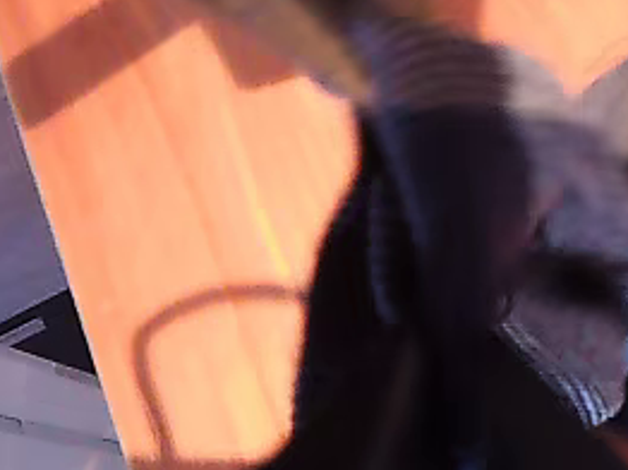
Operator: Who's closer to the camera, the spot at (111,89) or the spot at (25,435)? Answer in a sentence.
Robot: Of the spot at (25,435) and the spot at (111,89), the one nearer the lens is the spot at (111,89).
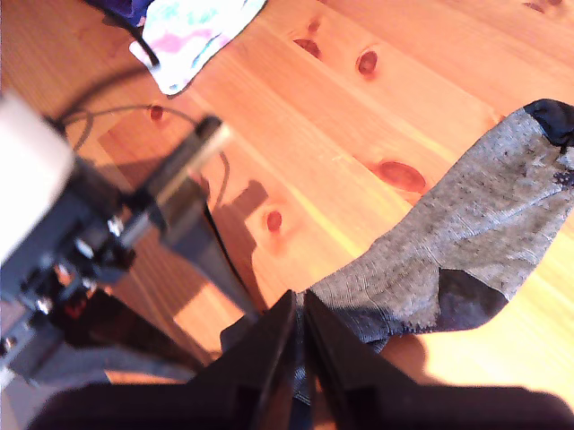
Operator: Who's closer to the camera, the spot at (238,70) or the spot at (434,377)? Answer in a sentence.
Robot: Of the spot at (434,377) and the spot at (238,70), the one nearer the lens is the spot at (434,377).
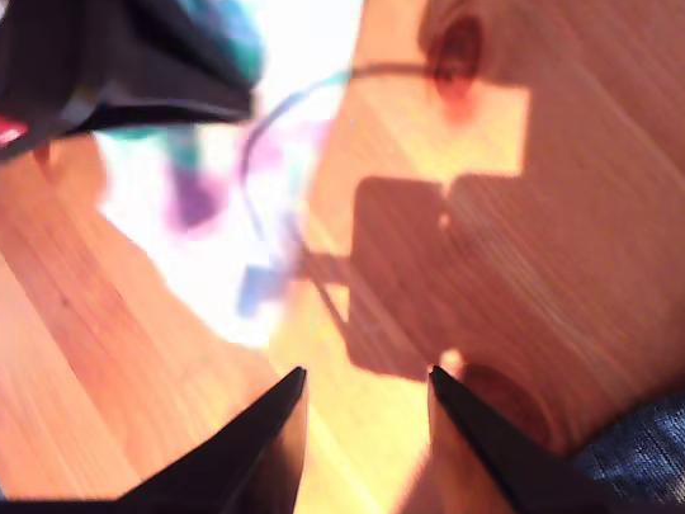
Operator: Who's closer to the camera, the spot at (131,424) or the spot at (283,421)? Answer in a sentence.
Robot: Of the spot at (283,421) and the spot at (131,424), the one nearer the lens is the spot at (283,421).
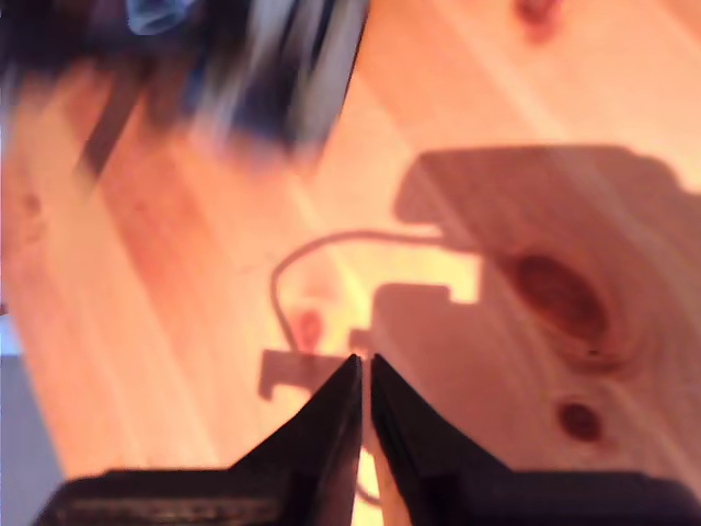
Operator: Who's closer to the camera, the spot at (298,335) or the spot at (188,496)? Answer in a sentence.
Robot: Of the spot at (188,496) and the spot at (298,335), the one nearer the lens is the spot at (188,496).
